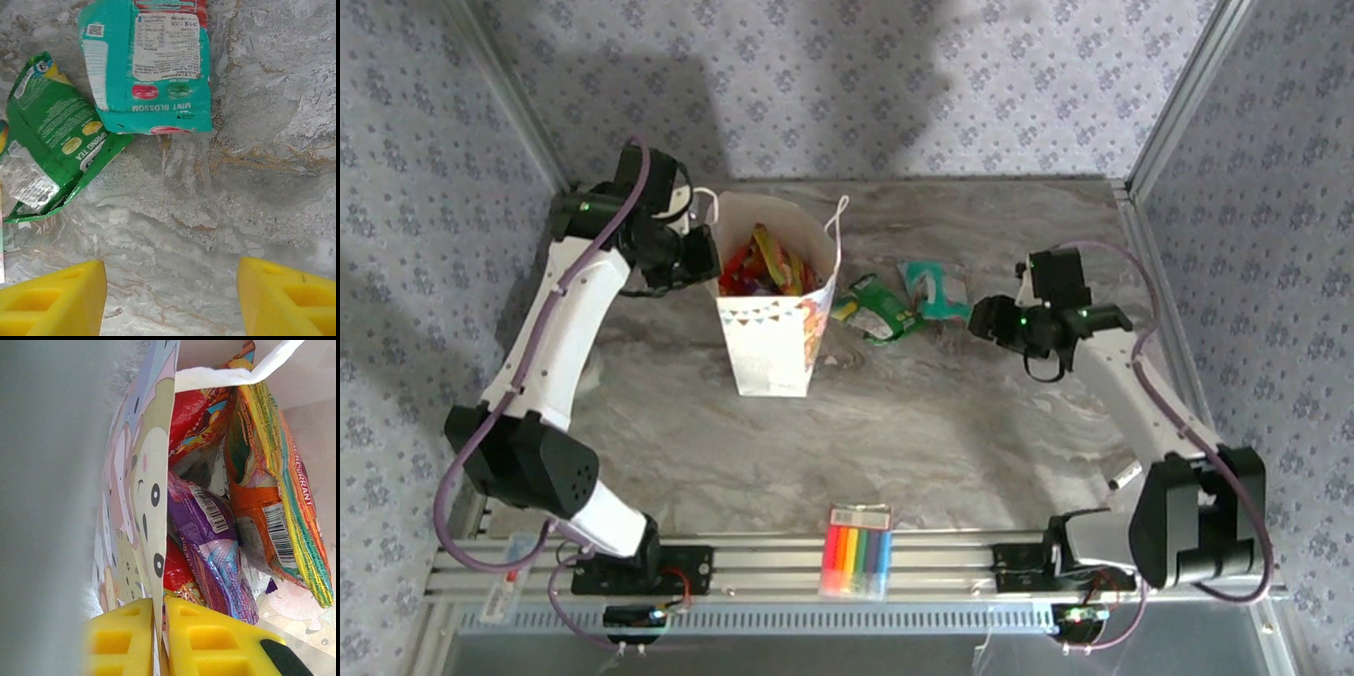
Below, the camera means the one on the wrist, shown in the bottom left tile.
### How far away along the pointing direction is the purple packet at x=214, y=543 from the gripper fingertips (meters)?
Around 0.075 meters

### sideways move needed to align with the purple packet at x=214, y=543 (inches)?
Right by 1.4 inches

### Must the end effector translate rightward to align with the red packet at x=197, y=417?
Yes

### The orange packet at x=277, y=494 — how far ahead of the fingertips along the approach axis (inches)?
Around 2.6 inches

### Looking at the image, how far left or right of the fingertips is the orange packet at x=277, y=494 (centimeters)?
Right by 6.3 centimeters

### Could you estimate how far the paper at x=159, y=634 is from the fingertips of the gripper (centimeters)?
Around 1.8 centimeters

